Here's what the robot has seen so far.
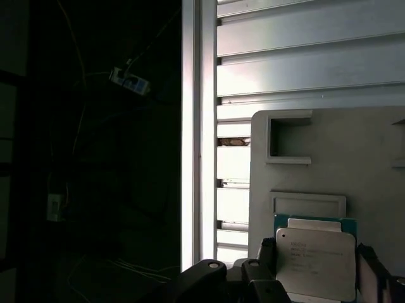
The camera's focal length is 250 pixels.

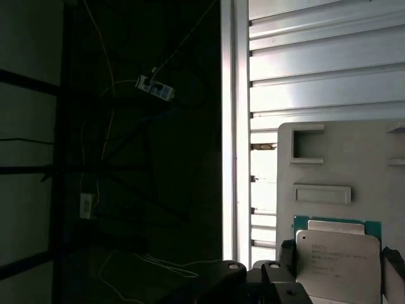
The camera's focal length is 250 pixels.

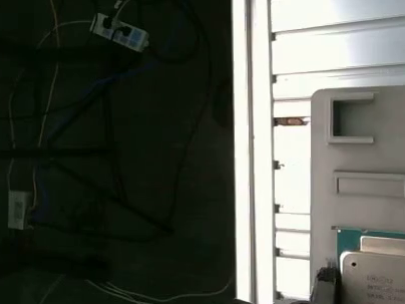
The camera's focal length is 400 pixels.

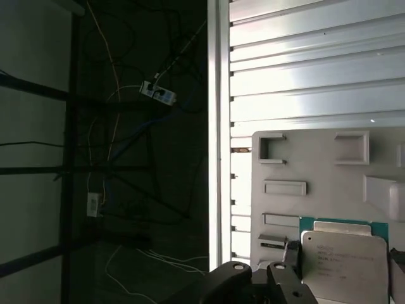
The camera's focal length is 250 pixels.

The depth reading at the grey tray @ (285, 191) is 32.9 centimeters.
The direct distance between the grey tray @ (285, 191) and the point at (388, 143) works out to 12.9 centimeters.
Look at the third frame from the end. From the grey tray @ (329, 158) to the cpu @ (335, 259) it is 13.6 centimeters.
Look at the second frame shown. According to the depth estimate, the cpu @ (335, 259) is 15.1 centimeters from the camera.
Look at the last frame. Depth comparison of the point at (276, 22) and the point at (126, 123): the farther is the point at (126, 123).
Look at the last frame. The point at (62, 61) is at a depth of 156.8 centimeters.
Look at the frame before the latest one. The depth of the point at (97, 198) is 137.2 centimeters.
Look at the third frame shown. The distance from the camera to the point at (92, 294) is 138.0 centimeters.
